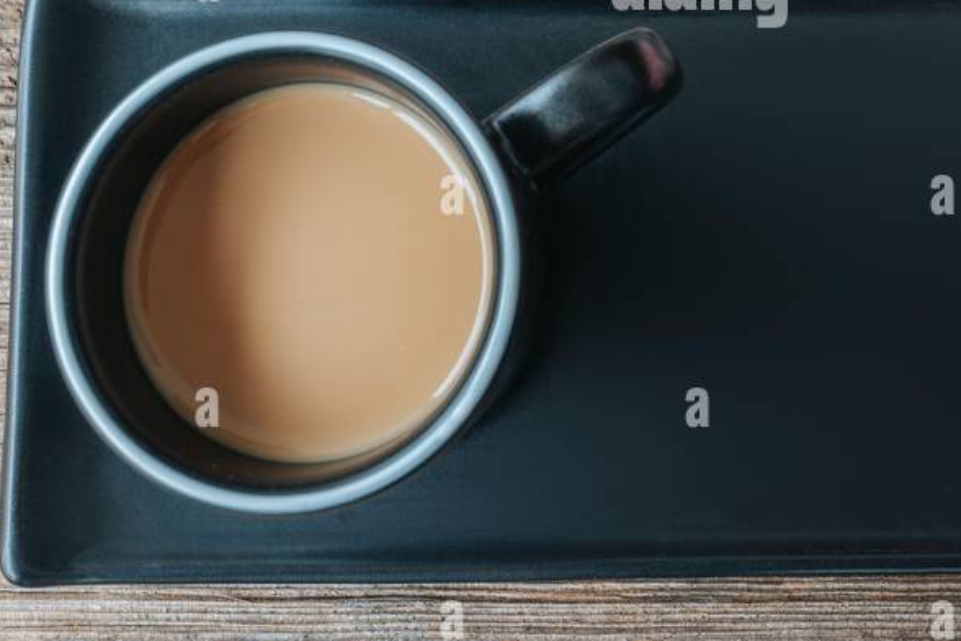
viewer distance to the mug handle = 35.1 centimetres
viewer distance to the black coffee mug = 36.8 centimetres
viewer distance to the black ceramic tray = 42.5 centimetres
the black coffee mug length estimate = 11.5 centimetres
